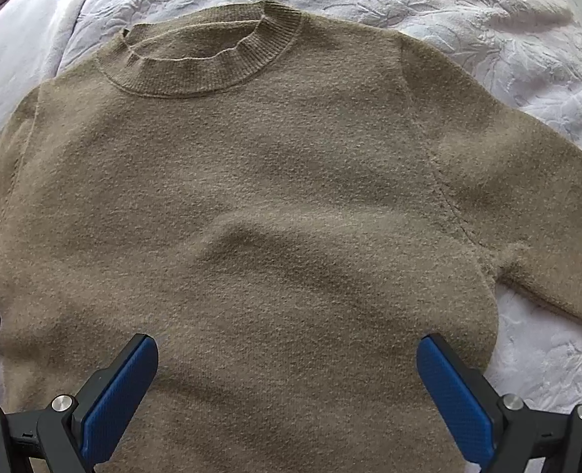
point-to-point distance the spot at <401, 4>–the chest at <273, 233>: 22.8 centimetres
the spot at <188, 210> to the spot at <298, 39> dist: 15.1 centimetres
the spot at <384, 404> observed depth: 16.2 centimetres
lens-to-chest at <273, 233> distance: 18.2 centimetres
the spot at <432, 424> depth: 15.6 centimetres
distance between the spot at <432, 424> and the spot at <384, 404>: 3.9 centimetres
